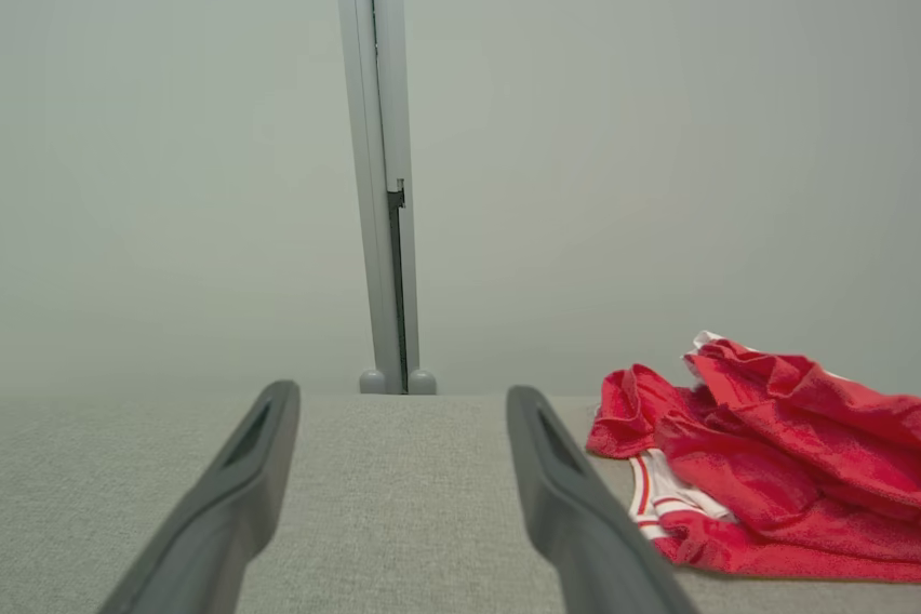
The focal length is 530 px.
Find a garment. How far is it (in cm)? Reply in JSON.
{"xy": [813, 482], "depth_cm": 26.6}
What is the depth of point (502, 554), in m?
0.271
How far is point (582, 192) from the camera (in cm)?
59.9
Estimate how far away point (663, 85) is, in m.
0.540
